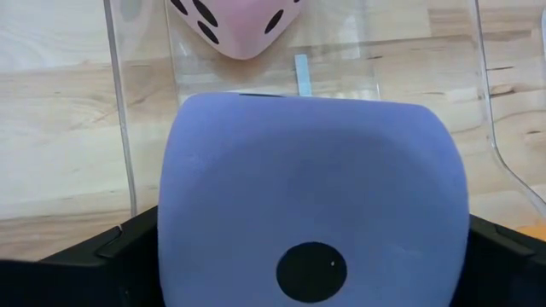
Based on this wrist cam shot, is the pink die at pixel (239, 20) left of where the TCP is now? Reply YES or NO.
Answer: YES
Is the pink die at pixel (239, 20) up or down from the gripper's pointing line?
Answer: Up
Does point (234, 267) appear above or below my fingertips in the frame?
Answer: Below
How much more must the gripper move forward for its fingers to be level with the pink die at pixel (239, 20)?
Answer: Approx. 52mm
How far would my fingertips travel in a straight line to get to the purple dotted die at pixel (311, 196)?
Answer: Approx. 48mm
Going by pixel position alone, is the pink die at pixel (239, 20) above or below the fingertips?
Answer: Above
